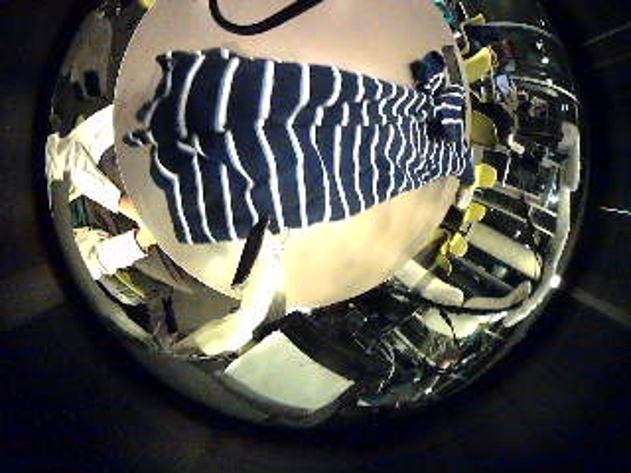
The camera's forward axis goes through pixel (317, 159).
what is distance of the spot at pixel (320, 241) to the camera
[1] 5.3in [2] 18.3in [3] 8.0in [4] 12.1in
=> [3]
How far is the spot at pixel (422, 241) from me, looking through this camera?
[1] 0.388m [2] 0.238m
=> [1]
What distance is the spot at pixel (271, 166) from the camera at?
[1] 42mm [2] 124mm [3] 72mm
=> [2]
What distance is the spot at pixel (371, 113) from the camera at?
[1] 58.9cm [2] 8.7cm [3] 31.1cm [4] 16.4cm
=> [4]
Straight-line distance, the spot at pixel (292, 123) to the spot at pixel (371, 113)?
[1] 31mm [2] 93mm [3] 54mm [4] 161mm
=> [2]
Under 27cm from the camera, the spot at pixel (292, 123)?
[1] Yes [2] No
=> [1]
